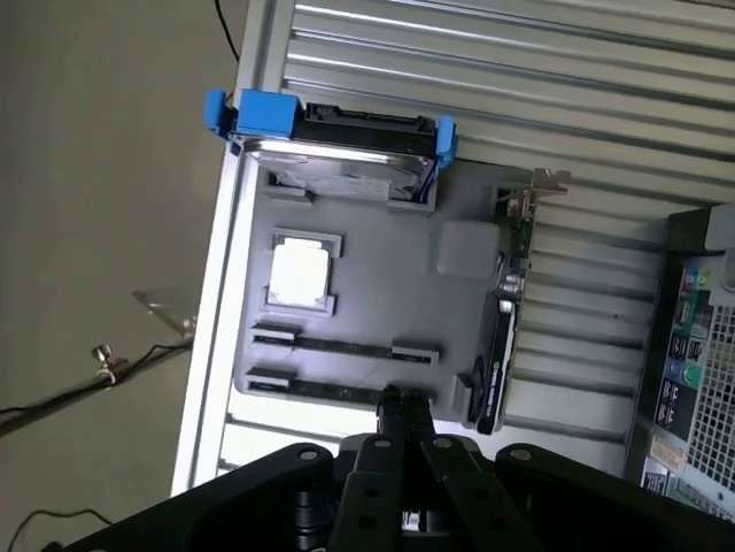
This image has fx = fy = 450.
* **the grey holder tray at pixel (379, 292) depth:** 0.360 meters
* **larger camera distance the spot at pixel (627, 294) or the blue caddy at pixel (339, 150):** the spot at pixel (627, 294)
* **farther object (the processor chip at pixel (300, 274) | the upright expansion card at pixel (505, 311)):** the processor chip
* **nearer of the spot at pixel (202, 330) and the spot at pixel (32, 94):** the spot at pixel (202, 330)
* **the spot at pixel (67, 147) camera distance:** 1.210 meters
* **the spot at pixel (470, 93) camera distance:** 0.361 meters
